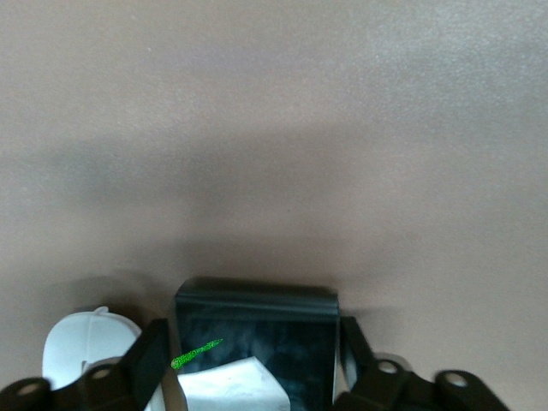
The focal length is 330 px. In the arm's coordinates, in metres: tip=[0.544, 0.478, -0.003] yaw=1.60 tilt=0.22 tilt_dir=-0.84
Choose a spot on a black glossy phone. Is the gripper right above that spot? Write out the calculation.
Black glossy phone: pixel (258, 312)
Where the gripper would land: (254, 327)
Error right in the picture ≈ 0.007 m
Error up in the picture ≈ 0.023 m
Picture right, in the arm's axes = (cos(yaw), sin(yaw)) = (cos(1.60), sin(1.60)) = (-0.029, 1.000)
Picture up, in the arm's axes = (-sin(yaw), cos(yaw)) = (-1.000, -0.029)
Move = error right * picture right + error up * picture up = 0.007 * (-0.029, 1.000) + 0.023 * (-1.000, -0.029) = (-0.023, 0.006) m
Target = tip + move = (0.544, 0.478) + (-0.023, 0.006) = (0.521, 0.484) m
Length of the move = sqrt((-0.023)^2 + 0.006^2) = 0.024 m
Lined up (within 0.02 m)? 0.024 >= 0.02, so no
